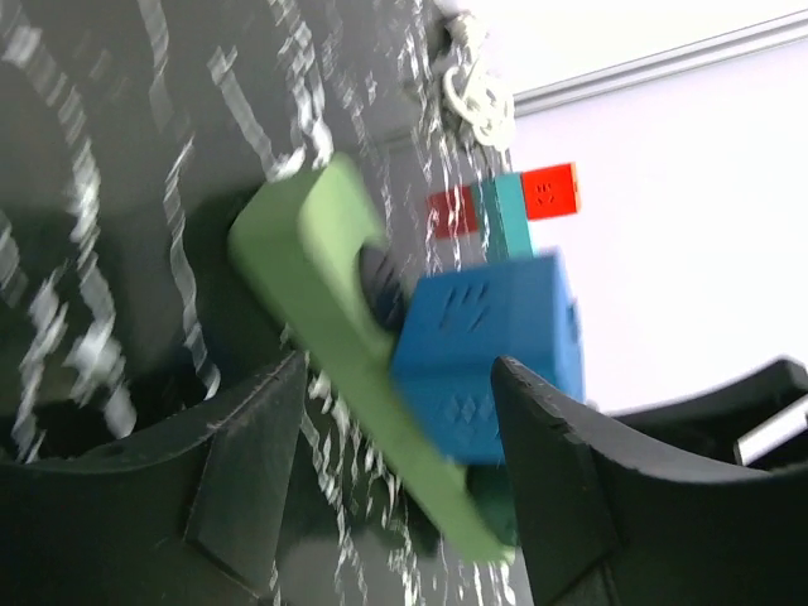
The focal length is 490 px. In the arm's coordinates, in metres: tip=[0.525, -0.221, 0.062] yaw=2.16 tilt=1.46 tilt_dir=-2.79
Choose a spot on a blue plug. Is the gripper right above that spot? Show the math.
Blue plug: at (485, 354)
Going straight down, the gripper lands at: (269, 388)
Gap right in the picture ≈ 0.022 m
Gap up in the picture ≈ 0.010 m
Picture right, in the arm's axes = (cos(yaw), sin(yaw)) = (cos(2.16), sin(2.16)) = (-0.556, 0.831)
Picture up, in the arm's axes = (-sin(yaw), cos(yaw)) = (-0.831, -0.556)
Move = gap right × picture right + gap up × picture up = 0.022 × (-0.556, 0.831) + 0.010 × (-0.831, -0.556) = (-0.021, 0.013) m
Goal = tip + move = (0.525, -0.221) + (-0.021, 0.013) = (0.504, -0.208) m
Length of the move = √((-0.021)² + 0.013²) = 0.025 m
Lined up (within 0.02 m)? 0.025 ≥ 0.02, so no
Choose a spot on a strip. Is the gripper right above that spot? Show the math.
Strip: at (314, 254)
Going straight down, the gripper lands at: (269, 388)
Gap right in the picture ≈ -0.022 m (as if seen from straight overhead; perspective puts the point's pixel right of the landing spot)
Gap up in the picture ≈ 0.033 m
Picture right, in the arm's axes = (cos(yaw), sin(yaw)) = (cos(2.16), sin(2.16)) = (-0.556, 0.831)
Picture up, in the arm's axes = (-sin(yaw), cos(yaw)) = (-0.831, -0.556)
Move = gap right × picture right + gap up × picture up = -0.022 × (-0.556, 0.831) + 0.033 × (-0.831, -0.556) = (-0.015, -0.037) m
Goal = tip + move = (0.525, -0.221) + (-0.015, -0.037) = (0.510, -0.258) m
Length of the move = √((-0.015)² + (-0.037)²) = 0.040 m
Lined up (within 0.02 m)? 0.040 ≥ 0.02, so no
